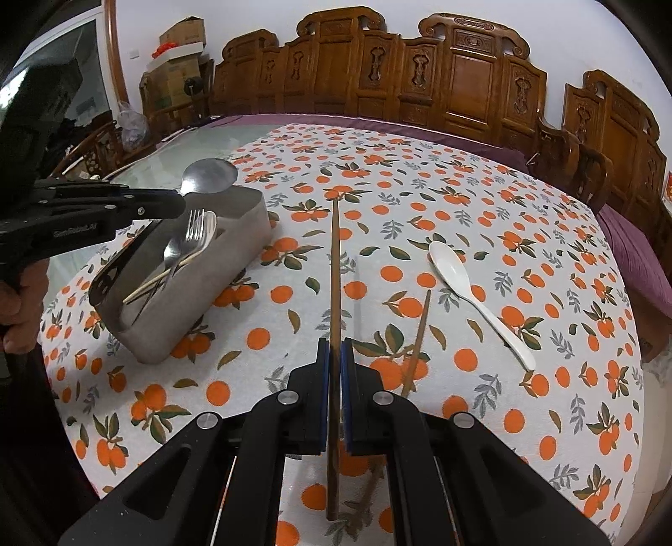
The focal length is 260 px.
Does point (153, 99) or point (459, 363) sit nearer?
point (459, 363)

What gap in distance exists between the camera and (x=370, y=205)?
12.99 inches

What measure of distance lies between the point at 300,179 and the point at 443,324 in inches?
12.04

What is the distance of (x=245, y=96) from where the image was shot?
1353 mm

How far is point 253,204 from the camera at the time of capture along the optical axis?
281mm

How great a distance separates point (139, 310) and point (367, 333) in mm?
244

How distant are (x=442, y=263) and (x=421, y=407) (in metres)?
0.136

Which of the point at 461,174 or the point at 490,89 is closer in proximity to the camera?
the point at 461,174

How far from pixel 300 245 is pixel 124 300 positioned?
0.227 metres

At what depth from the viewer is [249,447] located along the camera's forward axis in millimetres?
57

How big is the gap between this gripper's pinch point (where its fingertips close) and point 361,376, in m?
0.037

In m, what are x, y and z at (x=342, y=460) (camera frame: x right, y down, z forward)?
(0.005, 0.117, 0.142)

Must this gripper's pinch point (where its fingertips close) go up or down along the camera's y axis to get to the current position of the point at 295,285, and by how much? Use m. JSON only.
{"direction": "up", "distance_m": 0.035}

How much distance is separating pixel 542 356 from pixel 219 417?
0.827 feet

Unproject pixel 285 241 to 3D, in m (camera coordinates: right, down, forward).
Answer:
(-0.056, -0.048, 0.288)

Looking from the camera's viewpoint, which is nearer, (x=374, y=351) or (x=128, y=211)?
(x=128, y=211)

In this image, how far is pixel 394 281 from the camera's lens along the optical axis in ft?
0.795

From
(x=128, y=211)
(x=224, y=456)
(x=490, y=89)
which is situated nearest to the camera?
(x=224, y=456)

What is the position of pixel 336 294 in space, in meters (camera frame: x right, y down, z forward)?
(0.001, 0.006, 0.149)

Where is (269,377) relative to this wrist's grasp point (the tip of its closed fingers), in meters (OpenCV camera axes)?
(-0.050, 0.035, 0.055)

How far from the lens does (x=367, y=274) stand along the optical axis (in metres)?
0.248

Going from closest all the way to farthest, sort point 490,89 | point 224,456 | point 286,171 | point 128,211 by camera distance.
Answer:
point 224,456 < point 128,211 < point 286,171 < point 490,89

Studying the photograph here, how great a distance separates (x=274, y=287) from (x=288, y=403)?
0.578 feet

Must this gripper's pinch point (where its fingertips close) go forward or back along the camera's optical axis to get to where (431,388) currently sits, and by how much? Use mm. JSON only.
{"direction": "forward", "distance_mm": 42}

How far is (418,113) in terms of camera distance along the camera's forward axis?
3.188ft

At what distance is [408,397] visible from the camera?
0.169 m

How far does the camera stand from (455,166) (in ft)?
1.393
